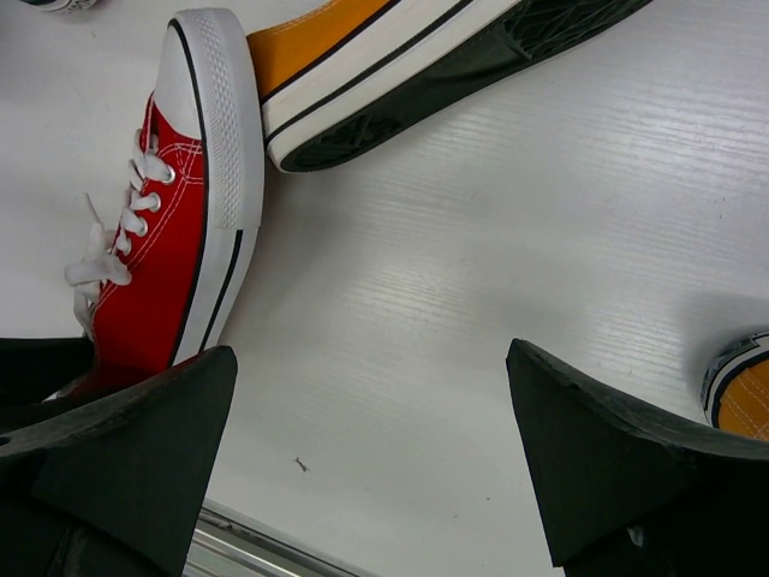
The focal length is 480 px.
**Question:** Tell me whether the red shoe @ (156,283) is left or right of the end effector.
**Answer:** Left for the red shoe @ (156,283).

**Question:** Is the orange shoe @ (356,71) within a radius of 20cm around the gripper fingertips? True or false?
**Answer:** true

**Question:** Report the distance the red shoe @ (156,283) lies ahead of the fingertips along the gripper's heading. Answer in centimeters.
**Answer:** 7.6cm along the approach axis.

